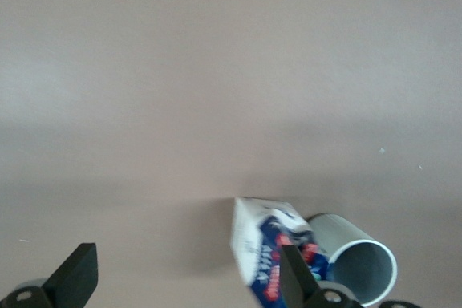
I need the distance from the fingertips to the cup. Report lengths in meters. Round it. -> 0.33 meters
